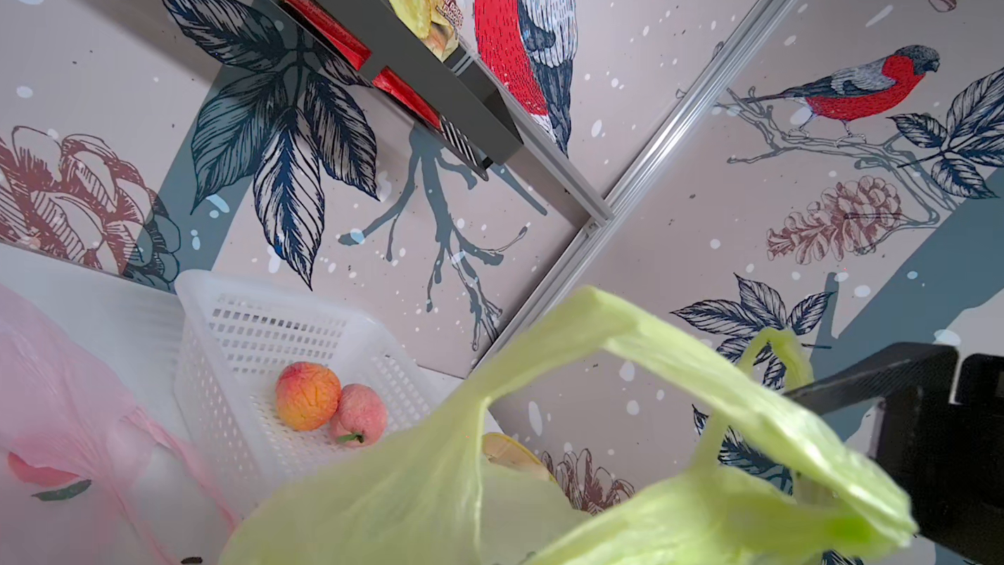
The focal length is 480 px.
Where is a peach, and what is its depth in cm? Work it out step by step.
Pixel: (308, 383)
Edge pixels: (308, 362), (308, 430)
Apparent size = 430 − 362 = 68 px
True size ≈ 6.6 cm
Distance from the camera = focal length × true size / apparent size = 480 × 6.6 / 68 = 46.6 cm
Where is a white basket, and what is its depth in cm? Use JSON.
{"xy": [257, 327], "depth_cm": 49.1}
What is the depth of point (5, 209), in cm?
47.3
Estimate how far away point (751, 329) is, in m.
0.743
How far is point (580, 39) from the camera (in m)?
0.714
